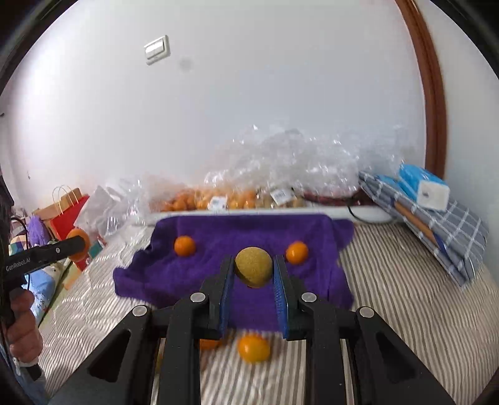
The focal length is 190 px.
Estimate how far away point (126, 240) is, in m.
0.43
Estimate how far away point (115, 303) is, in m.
0.25
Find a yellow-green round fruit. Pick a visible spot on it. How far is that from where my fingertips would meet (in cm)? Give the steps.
Where the fingertips would meet: at (254, 264), depth ≈ 12.9 cm
Yellow-green round fruit: at (253, 266), depth ≈ 11.1 cm
Ahead = object depth − fingertip depth = 11.1 − 12.9 = -1.8 cm
Right of the fingertips ≈ -0.1 cm
Down from the fingertips ≈ -0.4 cm
Total distance = √(ahead² + right² + down²) = √((-1.8)² + (-0.1)² + (-0.4)²) = 1.8 cm
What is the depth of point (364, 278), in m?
0.23
